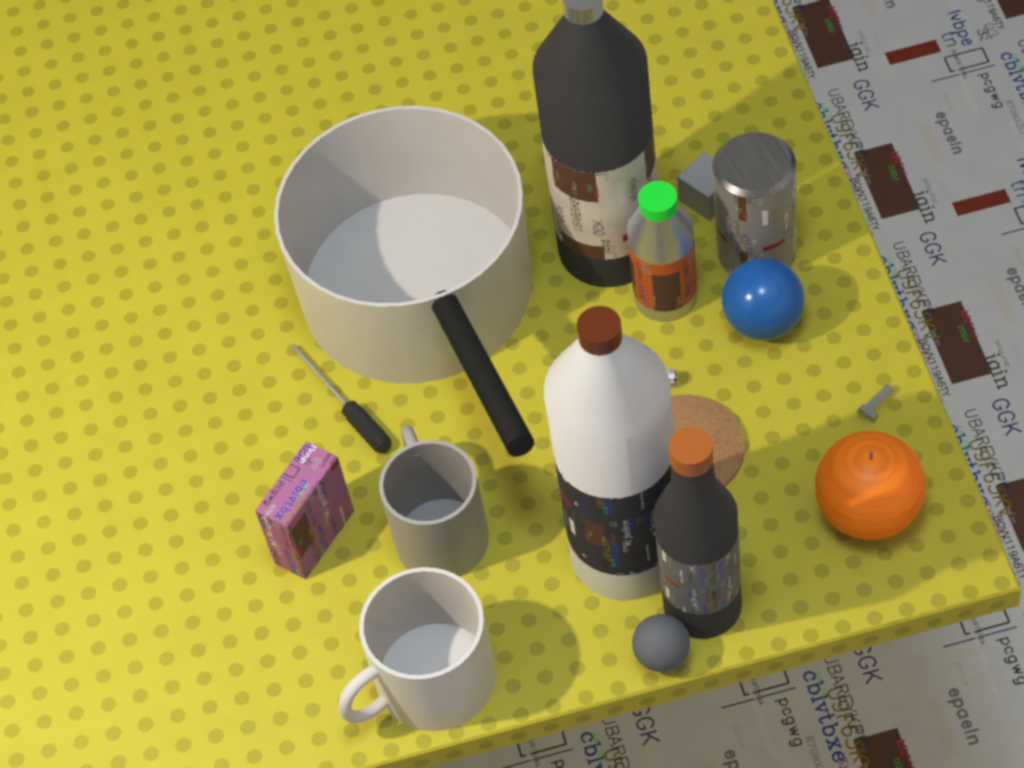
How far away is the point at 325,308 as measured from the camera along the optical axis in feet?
6.478

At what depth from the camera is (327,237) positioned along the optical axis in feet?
6.950

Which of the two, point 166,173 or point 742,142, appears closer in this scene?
point 742,142

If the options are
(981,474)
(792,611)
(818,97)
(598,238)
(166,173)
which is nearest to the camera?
(792,611)

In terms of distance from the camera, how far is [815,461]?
6.417 feet

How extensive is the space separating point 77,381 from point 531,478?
15.55 inches

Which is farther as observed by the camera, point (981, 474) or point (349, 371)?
point (981, 474)

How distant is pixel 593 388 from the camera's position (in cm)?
169.3

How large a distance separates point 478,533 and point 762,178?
35.8 cm

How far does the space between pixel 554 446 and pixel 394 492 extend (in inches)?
7.70

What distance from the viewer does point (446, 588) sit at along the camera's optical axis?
1.853m

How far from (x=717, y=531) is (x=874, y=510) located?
0.159 meters

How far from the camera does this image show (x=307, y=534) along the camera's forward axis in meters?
1.911

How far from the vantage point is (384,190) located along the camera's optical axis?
212.3 cm

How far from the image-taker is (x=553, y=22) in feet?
7.315

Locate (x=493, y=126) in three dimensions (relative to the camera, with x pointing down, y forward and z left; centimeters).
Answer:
(-22.4, 217.1, 1.6)

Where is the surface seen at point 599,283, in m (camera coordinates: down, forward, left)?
(-0.083, 2.063, -0.072)
